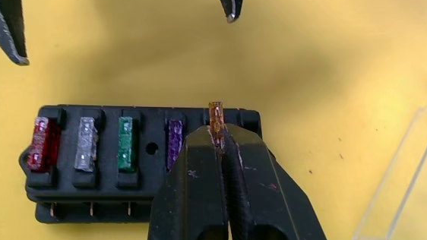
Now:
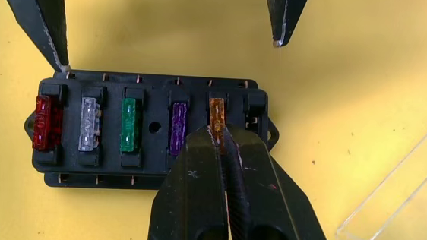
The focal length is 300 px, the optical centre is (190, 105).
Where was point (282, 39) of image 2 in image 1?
moved
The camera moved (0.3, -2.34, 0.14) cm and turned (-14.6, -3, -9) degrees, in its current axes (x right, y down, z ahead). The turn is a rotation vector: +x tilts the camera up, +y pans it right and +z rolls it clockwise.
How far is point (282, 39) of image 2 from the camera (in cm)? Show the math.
In image 1: it moved, so can't triangulate
Estimated depth ~ 10.5 cm
